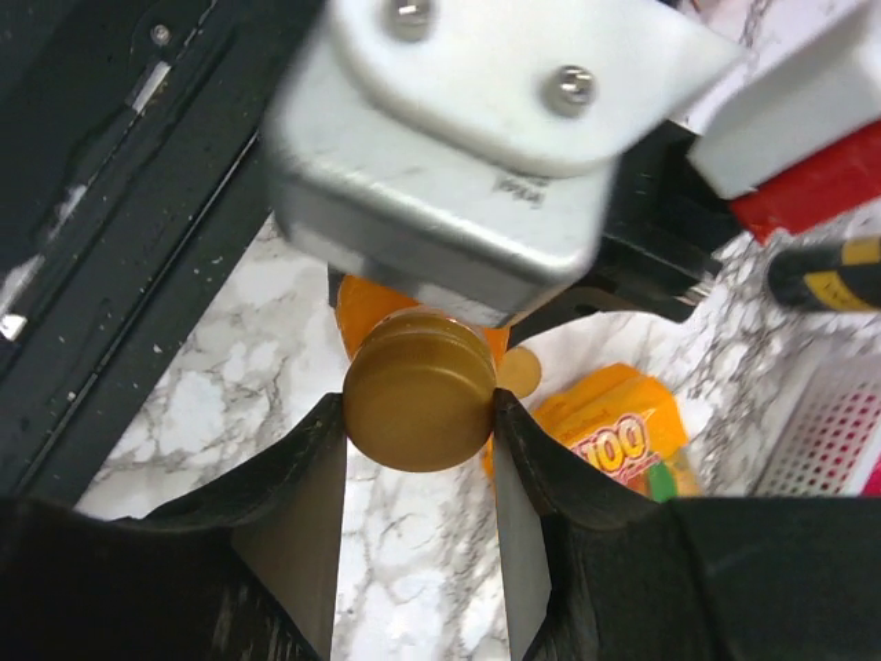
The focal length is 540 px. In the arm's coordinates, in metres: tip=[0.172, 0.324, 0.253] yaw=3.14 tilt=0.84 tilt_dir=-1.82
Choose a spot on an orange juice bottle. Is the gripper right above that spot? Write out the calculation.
Orange juice bottle: pixel (420, 378)
Spot straight below the gripper: (422, 404)
Gap right in the picture ≈ -0.004 m
Gap up in the picture ≈ 0.010 m
Picture right, in the arm's axes = (cos(yaw), sin(yaw)) = (cos(3.14), sin(3.14)) = (-1.000, 0.002)
Picture up, in the arm's axes = (-sin(yaw), cos(yaw)) = (-0.002, -1.000)
Move = gap right × picture right + gap up × picture up = -0.004 × (-1.000, 0.002) + 0.010 × (-0.002, -1.000) = (0.004, -0.010) m
Goal = tip + move = (0.172, 0.324) + (0.004, -0.010) = (0.176, 0.314) m
Distance to move = √(0.004² + (-0.010)²) = 0.011 m
Lined up (within 0.02 m)? 0.011 < 0.02, so yes
